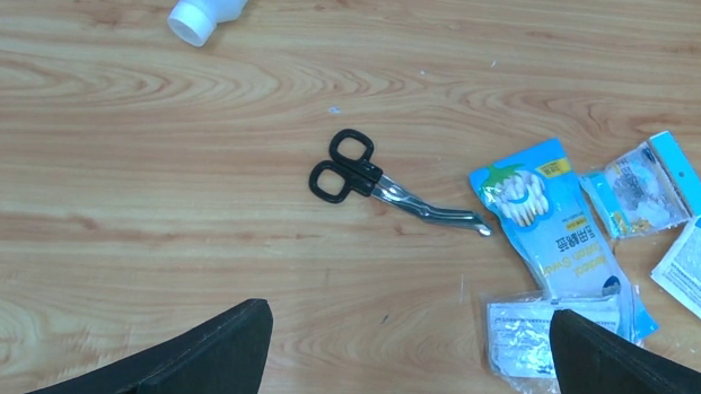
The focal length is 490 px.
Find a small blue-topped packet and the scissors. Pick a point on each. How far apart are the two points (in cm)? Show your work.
Small blue-topped packet: pixel (646, 192), depth ~ 39.8 cm
Scissors: pixel (364, 176), depth ~ 37.9 cm
Gap across the image ~ 23.0 cm
Depth gap = 39.8 - 37.9 = 1.9 cm
Distance = sqrt(gap across the image**2 + depth gap**2) = sqrt(23.0**2 + 1.9**2) = 23.1 cm
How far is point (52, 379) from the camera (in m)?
0.323
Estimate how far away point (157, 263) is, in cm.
34.8
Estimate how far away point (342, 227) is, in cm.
37.3
